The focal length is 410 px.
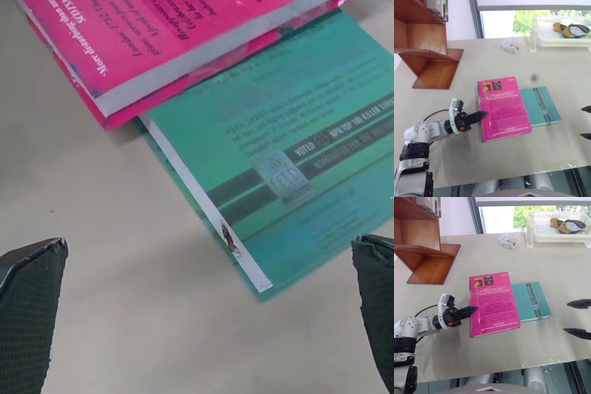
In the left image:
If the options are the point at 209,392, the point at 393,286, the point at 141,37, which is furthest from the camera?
the point at 141,37

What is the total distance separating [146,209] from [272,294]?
3.21 inches

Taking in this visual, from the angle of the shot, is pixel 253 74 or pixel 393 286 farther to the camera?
pixel 253 74

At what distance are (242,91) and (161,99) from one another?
0.163 feet

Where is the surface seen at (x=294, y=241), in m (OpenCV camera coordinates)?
(0.049, 0.022, 0.206)

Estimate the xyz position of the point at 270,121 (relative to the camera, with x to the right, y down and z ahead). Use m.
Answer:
(0.042, -0.043, 0.238)

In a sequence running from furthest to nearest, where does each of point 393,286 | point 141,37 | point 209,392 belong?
1. point 141,37
2. point 209,392
3. point 393,286

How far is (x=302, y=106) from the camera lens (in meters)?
0.24

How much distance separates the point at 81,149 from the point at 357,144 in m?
0.16

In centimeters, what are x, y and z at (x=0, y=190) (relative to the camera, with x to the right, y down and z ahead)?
(-11.5, -0.4, 23.3)

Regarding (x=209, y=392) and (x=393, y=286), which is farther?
(x=209, y=392)

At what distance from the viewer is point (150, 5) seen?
0.829 ft

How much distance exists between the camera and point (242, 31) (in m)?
0.25

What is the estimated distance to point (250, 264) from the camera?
0.21 meters

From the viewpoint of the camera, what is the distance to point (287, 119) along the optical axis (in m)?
0.24

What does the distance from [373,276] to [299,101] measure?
6.75 inches

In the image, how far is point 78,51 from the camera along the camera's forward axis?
0.759 feet

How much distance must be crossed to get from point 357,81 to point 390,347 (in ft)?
0.68

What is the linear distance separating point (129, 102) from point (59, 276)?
144 mm

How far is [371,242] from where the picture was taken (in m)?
0.10

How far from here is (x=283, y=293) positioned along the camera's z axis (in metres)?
0.21

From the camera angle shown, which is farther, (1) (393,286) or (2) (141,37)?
(2) (141,37)

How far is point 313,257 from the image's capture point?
0.667ft
